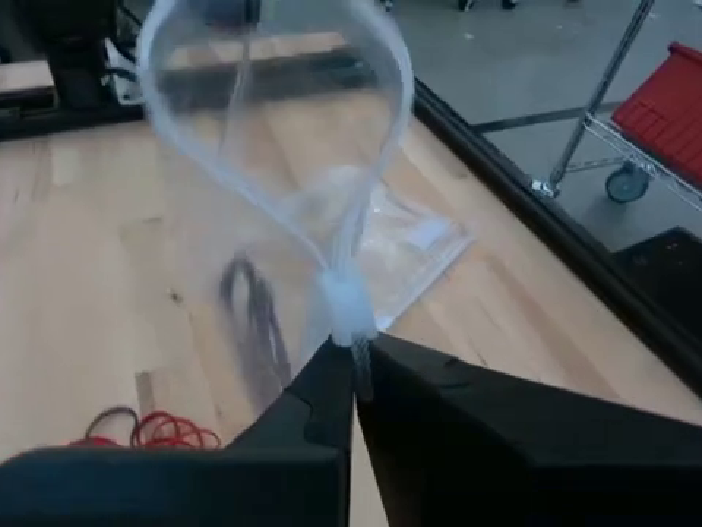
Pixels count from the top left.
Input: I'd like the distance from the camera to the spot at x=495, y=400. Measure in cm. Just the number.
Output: 6.2
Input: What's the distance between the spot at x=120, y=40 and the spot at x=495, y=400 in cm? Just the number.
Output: 56.4
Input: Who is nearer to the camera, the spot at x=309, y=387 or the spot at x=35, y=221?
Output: spot at x=309, y=387
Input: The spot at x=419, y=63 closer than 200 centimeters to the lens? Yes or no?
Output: No.
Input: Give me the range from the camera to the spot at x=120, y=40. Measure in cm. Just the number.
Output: 48.7
